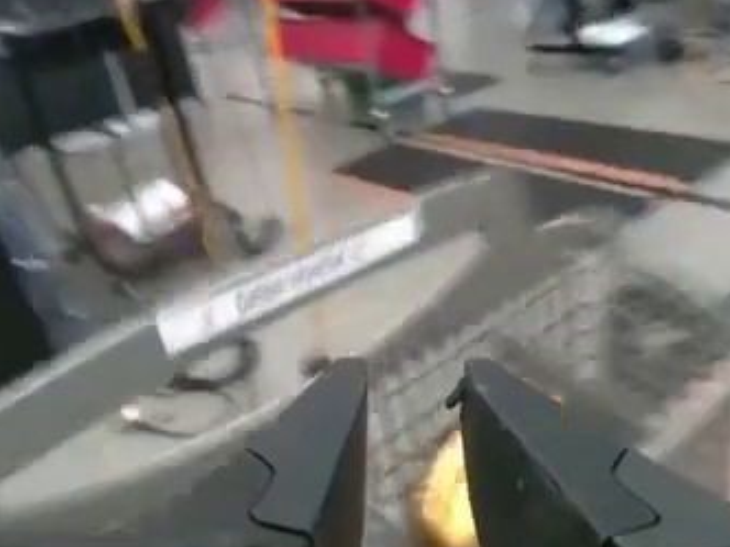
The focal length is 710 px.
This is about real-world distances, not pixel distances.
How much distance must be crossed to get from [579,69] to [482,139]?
106.6 centimetres

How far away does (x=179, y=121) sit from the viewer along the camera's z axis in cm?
253.6

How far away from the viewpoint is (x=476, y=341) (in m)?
0.270

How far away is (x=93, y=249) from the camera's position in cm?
265.8

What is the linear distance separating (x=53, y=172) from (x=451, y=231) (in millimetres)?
2626

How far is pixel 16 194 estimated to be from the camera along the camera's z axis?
2202 millimetres

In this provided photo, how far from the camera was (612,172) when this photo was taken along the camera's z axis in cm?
272.5

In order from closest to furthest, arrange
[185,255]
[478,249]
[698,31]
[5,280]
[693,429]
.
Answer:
[693,429] < [478,249] < [5,280] < [185,255] < [698,31]

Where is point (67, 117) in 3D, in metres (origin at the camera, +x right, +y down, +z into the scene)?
(-1.153, -0.604, 2.726)

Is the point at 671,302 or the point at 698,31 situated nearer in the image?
the point at 671,302

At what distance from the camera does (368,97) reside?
3.470 m

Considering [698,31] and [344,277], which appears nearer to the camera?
[344,277]

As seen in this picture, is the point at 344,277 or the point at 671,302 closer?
the point at 344,277

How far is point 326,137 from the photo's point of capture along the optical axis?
3.749m

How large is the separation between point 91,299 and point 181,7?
1.060 meters

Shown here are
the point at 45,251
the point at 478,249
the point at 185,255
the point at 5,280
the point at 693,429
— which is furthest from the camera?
the point at 185,255

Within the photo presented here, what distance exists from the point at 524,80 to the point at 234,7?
1723 mm

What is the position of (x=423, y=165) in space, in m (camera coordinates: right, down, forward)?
(0.254, -0.473, 3.132)

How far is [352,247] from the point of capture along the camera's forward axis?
9.28 inches

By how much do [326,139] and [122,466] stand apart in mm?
3582

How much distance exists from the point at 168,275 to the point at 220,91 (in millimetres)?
2127

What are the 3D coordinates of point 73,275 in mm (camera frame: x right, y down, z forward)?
(-1117, 8, 2706)

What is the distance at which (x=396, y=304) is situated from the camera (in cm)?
25.4
